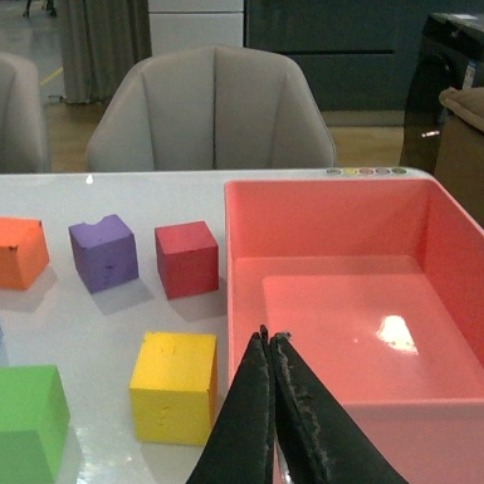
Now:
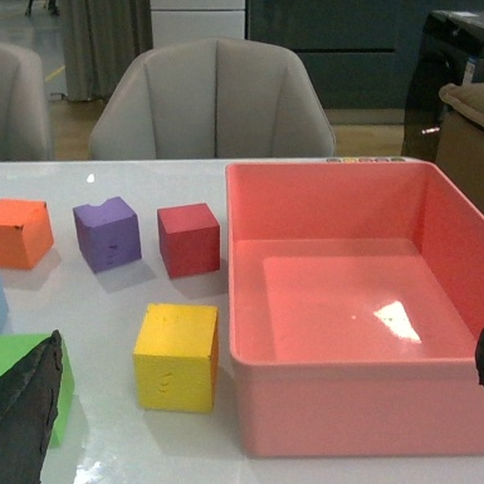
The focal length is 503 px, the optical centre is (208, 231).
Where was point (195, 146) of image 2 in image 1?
[193, 156]
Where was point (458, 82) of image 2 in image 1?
[458, 86]
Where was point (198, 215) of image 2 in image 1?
[195, 234]
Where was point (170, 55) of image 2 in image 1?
[167, 64]
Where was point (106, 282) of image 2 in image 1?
[102, 303]
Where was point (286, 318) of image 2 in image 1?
hidden
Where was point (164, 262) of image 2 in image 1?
[161, 281]
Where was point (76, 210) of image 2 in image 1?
[71, 229]
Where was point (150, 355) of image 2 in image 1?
[147, 389]
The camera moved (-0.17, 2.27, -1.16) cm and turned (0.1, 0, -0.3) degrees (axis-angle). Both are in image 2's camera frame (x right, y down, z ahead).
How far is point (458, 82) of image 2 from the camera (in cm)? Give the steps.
In image 1: (458, 86)
Lens distortion: small
Without the rotation = (458, 86) rotated by (-0.1, 0, 0.3) degrees = (459, 88)
Shift in y = 88 - 82 = 6 px, too small to triangulate
Estimated depth ≈ 182.4 cm
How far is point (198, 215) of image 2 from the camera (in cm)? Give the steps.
In image 1: (195, 234)
Lens distortion: small
Without the rotation = (195, 234) rotated by (-0.1, 0, 0.3) degrees = (195, 235)
Shift in y = 235 - 215 = 20 px
Pixels from centre = 235 - 231 = 4 px
Depth = (focal length × move down - pixels from centre × move ahead) / shift = (503 × 2.27 - 4 × (-1.16)) / 20 = (1141.81 - (-4.64)) / 20 = 1146.45 / 20 = 57.3 cm
